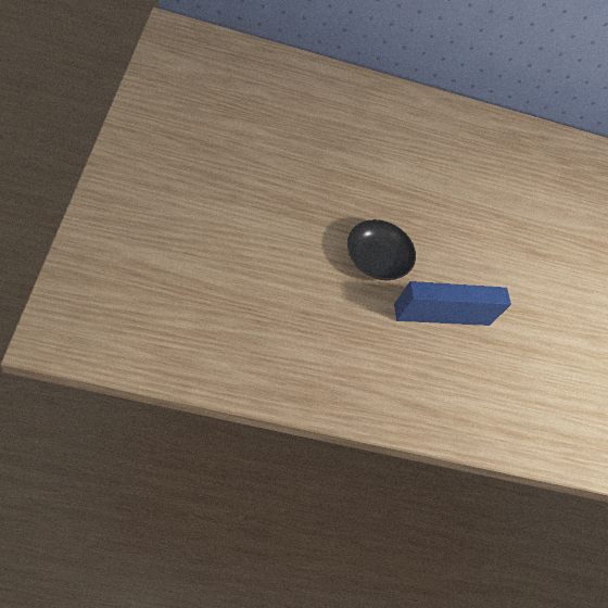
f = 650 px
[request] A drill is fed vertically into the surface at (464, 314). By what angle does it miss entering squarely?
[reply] 90 deg.
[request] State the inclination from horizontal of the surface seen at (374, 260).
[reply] 0 deg.
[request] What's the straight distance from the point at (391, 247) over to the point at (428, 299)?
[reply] 6 inches.
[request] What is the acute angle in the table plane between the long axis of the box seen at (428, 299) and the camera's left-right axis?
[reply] 4 deg.
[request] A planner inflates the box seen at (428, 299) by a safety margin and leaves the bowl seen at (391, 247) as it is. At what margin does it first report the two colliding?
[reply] 1 inch.
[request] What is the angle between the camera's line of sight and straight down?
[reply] 32 deg.
